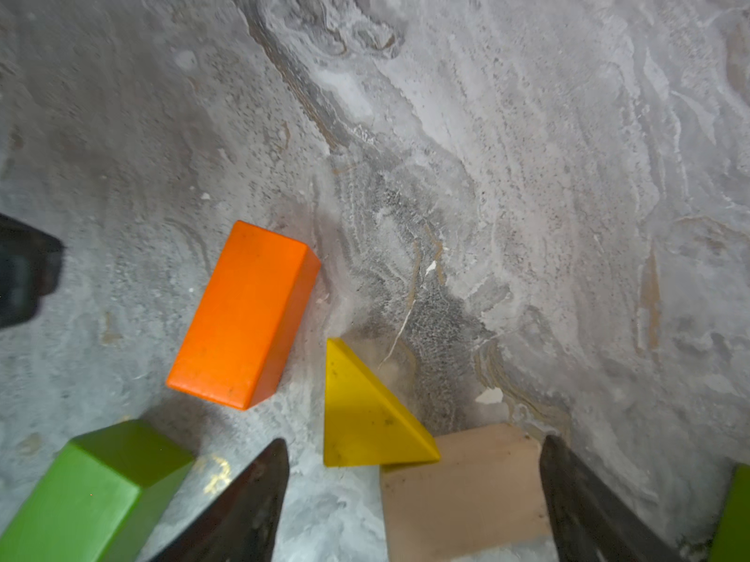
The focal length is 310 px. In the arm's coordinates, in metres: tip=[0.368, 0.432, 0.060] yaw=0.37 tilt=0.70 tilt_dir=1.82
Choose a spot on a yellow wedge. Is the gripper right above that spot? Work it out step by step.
Yellow wedge: pixel (364, 414)
Where the gripper would land: (414, 442)
Error right in the image: about -0.018 m
Error up in the image: about 0.009 m
Image right, in the arm's axes = (cos(yaw), sin(yaw)) = (cos(0.37), sin(0.37)) = (0.932, 0.362)
Image up, in the arm's axes = (-sin(yaw), cos(yaw)) = (-0.362, 0.932)
Move = error right * image right + error up * image up = -0.018 * (0.932, 0.362) + 0.009 * (-0.362, 0.932) = (-0.020, 0.002) m
Goal = tip + move = (0.368, 0.432) + (-0.020, 0.002) = (0.348, 0.434) m
Length of the move = sqrt((-0.020)^2 + 0.002^2) = 0.02010 m
Lined up (within 0.02 m)? 0.02010 >= 0.02, so no
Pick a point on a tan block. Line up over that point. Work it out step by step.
Tan block: pixel (467, 491)
Where the gripper would land: (414, 442)
Error right in the image: about 0.018 m
Error up in the image: about -0.014 m
Image right, in the arm's axes = (cos(yaw), sin(yaw)) = (cos(0.37), sin(0.37)) = (0.932, 0.362)
Image up, in the arm's axes = (-sin(yaw), cos(yaw)) = (-0.362, 0.932)
Move = error right * image right + error up * image up = 0.018 * (0.932, 0.362) + (-0.014) * (-0.362, 0.932) = (0.022, -0.007) m
Goal = tip + move = (0.368, 0.432) + (0.022, -0.007) = (0.390, 0.425) m
Length of the move = sqrt(0.022^2 + (-0.007)^2) = 0.023 m
Already lined up (within 0.02 m)? 0.023 >= 0.02, so no
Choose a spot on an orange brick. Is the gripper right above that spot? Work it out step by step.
Orange brick: pixel (243, 311)
Where the gripper would land: (414, 442)
Error right in the image: about -0.061 m
Error up in the image: about 0.042 m
Image right, in the arm's axes = (cos(yaw), sin(yaw)) = (cos(0.37), sin(0.37)) = (0.932, 0.362)
Image up, in the arm's axes = (-sin(yaw), cos(yaw)) = (-0.362, 0.932)
Move = error right * image right + error up * image up = -0.061 * (0.932, 0.362) + 0.042 * (-0.362, 0.932) = (-0.072, 0.017) m
Goal = tip + move = (0.368, 0.432) + (-0.072, 0.017) = (0.296, 0.449) m
Length of the move = sqrt((-0.072)^2 + 0.017^2) = 0.074 m
Lined up (within 0.02 m)? 0.074 >= 0.02, so no
